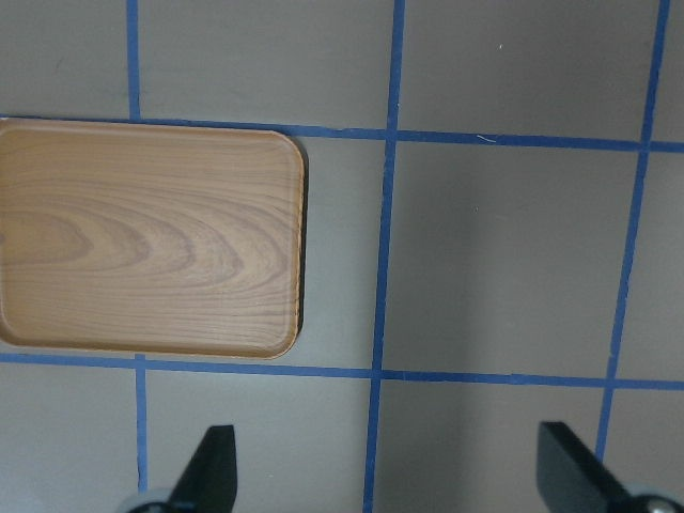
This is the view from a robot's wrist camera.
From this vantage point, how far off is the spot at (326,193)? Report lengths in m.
0.483 meters

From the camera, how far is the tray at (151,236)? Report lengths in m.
0.489 meters

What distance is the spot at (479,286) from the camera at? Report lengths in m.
0.498 meters

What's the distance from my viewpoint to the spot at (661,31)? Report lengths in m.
0.458 meters

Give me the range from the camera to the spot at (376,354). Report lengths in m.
0.510 meters

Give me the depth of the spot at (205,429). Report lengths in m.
0.524 meters

